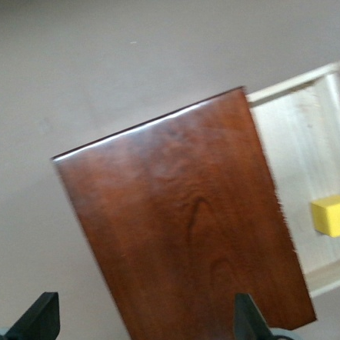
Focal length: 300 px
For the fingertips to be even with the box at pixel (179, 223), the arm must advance 0.227 m.
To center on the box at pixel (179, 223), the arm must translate right.
